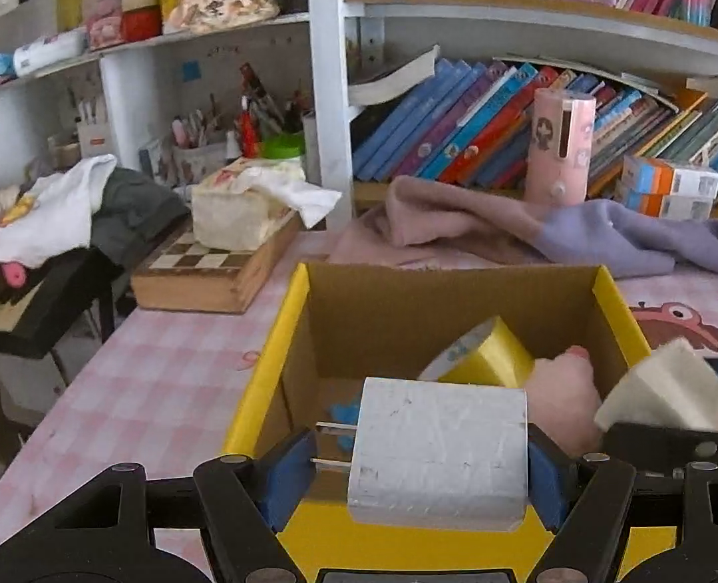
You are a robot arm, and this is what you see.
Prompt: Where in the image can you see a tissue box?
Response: (244, 209)

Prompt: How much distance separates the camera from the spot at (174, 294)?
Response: The depth is 53.0 cm.

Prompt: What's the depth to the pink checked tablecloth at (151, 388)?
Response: Approximately 43.2 cm.

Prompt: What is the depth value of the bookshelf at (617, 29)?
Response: Around 56.7 cm.

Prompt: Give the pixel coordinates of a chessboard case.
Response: (211, 269)

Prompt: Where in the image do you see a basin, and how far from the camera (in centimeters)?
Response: There isn't a basin in this view.

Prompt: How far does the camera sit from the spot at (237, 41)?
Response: About 85.1 cm from the camera.

